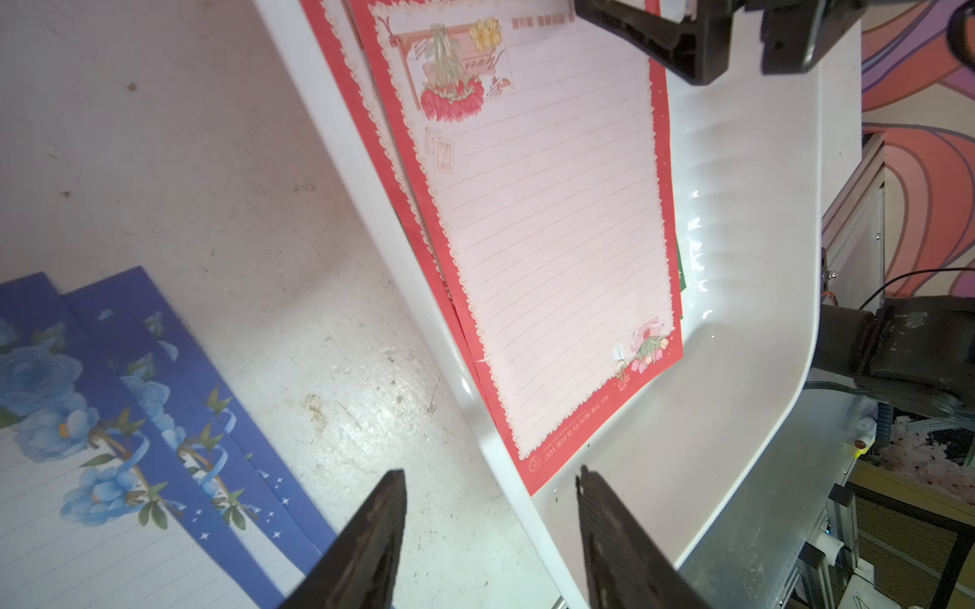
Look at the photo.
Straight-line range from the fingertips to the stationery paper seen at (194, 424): 11.7 centimeters.
